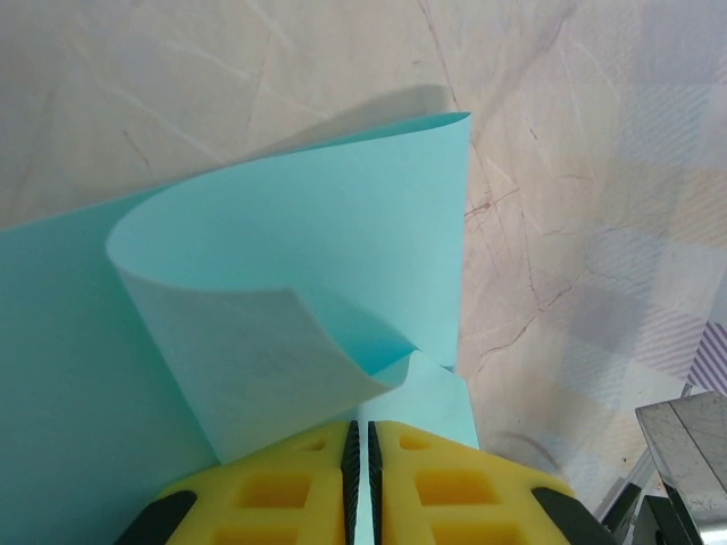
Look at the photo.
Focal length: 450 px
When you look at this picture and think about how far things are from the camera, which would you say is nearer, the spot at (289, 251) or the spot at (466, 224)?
The spot at (289, 251)
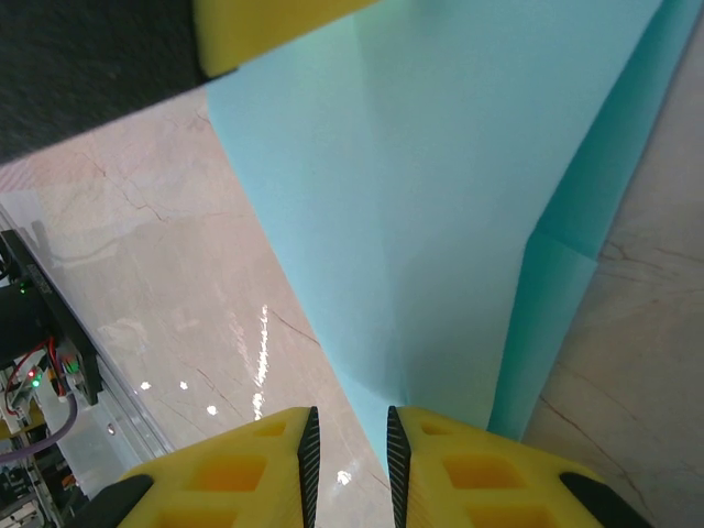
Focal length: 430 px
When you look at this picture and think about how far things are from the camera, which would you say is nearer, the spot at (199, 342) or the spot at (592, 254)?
The spot at (592, 254)
